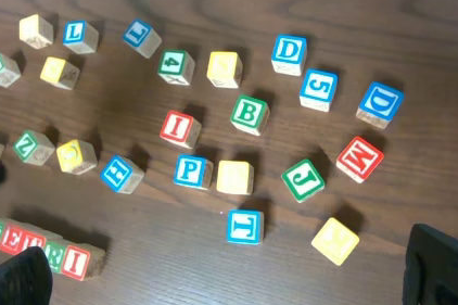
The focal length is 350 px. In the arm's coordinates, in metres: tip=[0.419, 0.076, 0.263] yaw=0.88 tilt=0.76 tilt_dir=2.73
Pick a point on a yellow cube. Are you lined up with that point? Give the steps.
Yellow cube: pixel (335, 240)
Spot straight below the gripper: (288, 250)
Error right in the image ≈ 0.043 m
Error up in the image ≈ 0.009 m
Image right, in the arm's axes = (cos(yaw), sin(yaw)) = (cos(0.88), sin(0.88)) = (0.637, 0.771)
Image up, in the arm's axes = (-sin(yaw), cos(yaw)) = (-0.771, 0.637)
Move = error right × image right + error up × image up = 0.043 × (0.637, 0.771) + 0.009 × (-0.771, 0.637) = (0.020, 0.039) m
Goal = tip + move = (0.419, 0.076) + (0.020, 0.039) = (0.439, 0.115) m
Length of the move = √(0.020² + 0.039²) = 0.044 m
Lined up (within 0.02 m)? 0.044 ≥ 0.02, so no
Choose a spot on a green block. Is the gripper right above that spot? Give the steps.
Green block: pixel (302, 179)
Spot straight below the gripper: (288, 250)
Error right in the image ≈ 0.019 m
Error up in the image ≈ 0.064 m
Image right, in the arm's axes = (cos(yaw), sin(yaw)) = (cos(0.88), sin(0.88)) = (0.637, 0.771)
Image up, in the arm's axes = (-sin(yaw), cos(yaw)) = (-0.771, 0.637)
Move = error right × image right + error up × image up = 0.019 × (0.637, 0.771) + 0.064 × (-0.771, 0.637) = (-0.037, 0.055) m
Goal = tip + move = (0.419, 0.076) + (-0.037, 0.055) = (0.382, 0.131) m
Length of the move = √((-0.037)² + 0.055²) = 0.066 m
Lined up (within 0.02 m)? 0.066 ≥ 0.02, so no
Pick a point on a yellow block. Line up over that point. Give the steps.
Yellow block: pixel (71, 159)
Spot straight below the gripper: (288, 250)
Error right in the image ≈ -0.238 m
Error up in the image ≈ 0.099 m
Image right, in the arm's axes = (cos(yaw), sin(yaw)) = (cos(0.88), sin(0.88)) = (0.637, 0.771)
Image up, in the arm's axes = (-sin(yaw), cos(yaw)) = (-0.771, 0.637)
Move = error right × image right + error up × image up = -0.238 × (0.637, 0.771) + 0.099 × (-0.771, 0.637) = (-0.228, -0.120) m
Goal = tip + move = (0.419, 0.076) + (-0.228, -0.120) = (0.191, -0.044) m
Length of the move = √((-0.228)² + (-0.120)²) = 0.258 m
Already lined up (within 0.02 m)? 0.258 ≥ 0.02, so no
